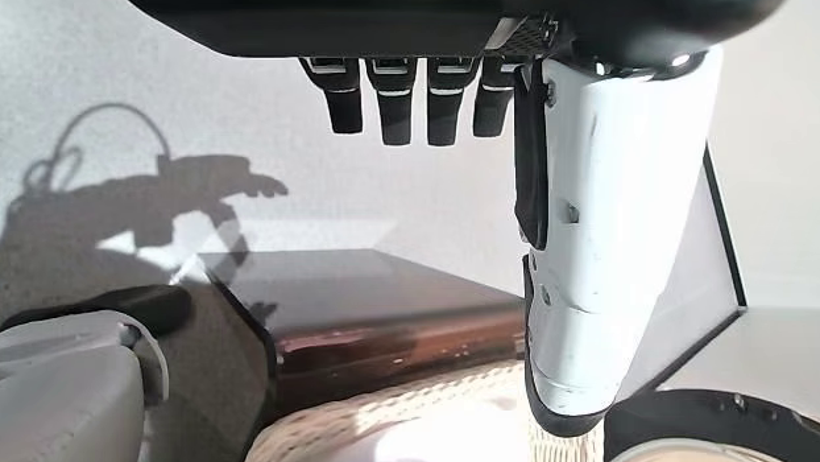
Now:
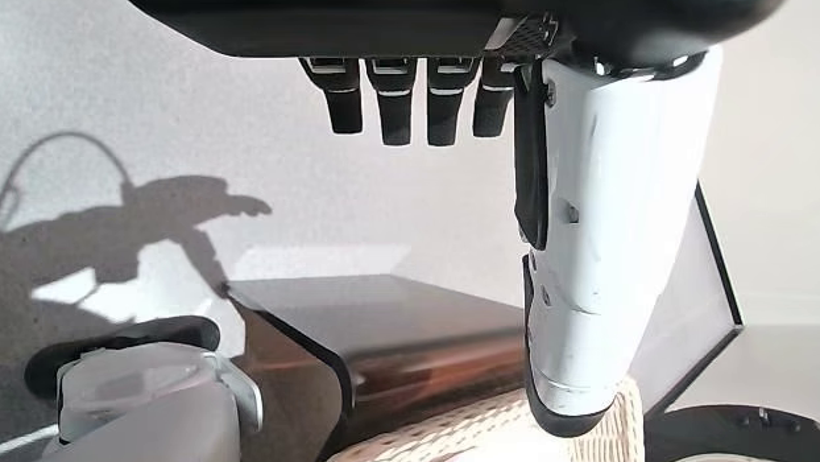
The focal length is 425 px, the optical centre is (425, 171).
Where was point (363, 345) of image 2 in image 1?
[308, 322]
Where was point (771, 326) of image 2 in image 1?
[775, 309]
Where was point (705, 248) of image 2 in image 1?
[713, 229]
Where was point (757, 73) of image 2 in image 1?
[777, 46]
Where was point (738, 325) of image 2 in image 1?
[742, 306]
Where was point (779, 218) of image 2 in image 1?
[792, 199]
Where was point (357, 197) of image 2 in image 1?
[342, 170]
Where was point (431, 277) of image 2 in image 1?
[418, 252]
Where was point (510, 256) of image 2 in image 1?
[501, 235]
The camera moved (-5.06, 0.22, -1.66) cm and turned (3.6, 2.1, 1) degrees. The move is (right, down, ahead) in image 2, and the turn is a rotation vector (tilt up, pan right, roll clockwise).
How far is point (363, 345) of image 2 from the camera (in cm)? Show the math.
Same point in image 1: (308, 322)
Lens distortion: small
With the camera's turn undone = (308, 322) rotated by (-3.6, -2.1, -1) degrees = (291, 357)
Shift in x = 291 − 363 = -72 px
Pixels from centre = 291 − 425 = -134 px
Depth = (focal length × move right − pixels from centre × move ahead) / shift = (425 × (-5.06) − (-134) × (-1.66)) / (-72) = (-2150.5 − 222.44) / (-72) = -2372.94 / (-72) = 33.0 cm
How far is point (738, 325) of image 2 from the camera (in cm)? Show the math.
Same point in image 1: (742, 306)
Lens distortion: small
With the camera's turn undone = (742, 306) rotated by (-3.6, -2.1, -1) degrees = (727, 327)
Shift in x = 727 − 738 = -11 px
Pixels from centre = 727 − 425 = 302 px
Depth = (focal length × move right − pixels from centre × move ahead) / shift = (425 × (-5.06) − 302 × (-1.66)) / (-11) = (-2150.5 − (-501.32)) / (-11) = -1649.18 / (-11) = 149.9 cm
